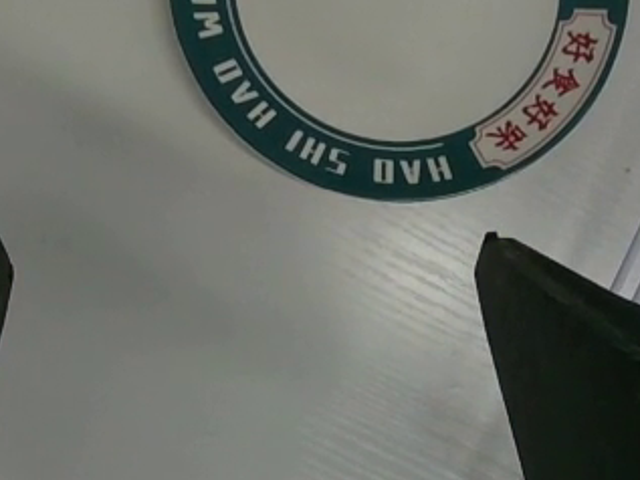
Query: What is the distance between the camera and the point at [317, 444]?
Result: 320 millimeters
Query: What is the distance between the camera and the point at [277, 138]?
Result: 307 millimeters
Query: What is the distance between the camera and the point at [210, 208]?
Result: 315 millimeters
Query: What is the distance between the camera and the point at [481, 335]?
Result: 323 millimeters
